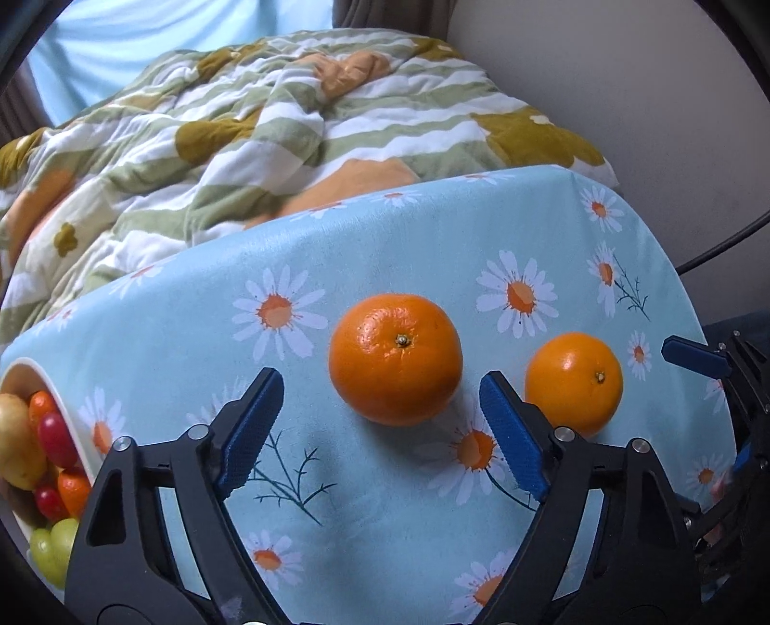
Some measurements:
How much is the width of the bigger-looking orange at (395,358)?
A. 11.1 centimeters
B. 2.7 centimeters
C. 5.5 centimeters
C.
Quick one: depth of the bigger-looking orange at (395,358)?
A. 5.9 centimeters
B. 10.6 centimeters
B.
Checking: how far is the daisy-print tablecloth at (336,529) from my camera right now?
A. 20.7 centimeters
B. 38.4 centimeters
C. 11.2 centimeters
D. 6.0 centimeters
C.
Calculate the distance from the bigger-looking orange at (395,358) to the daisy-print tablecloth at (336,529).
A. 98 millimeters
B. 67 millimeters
A.
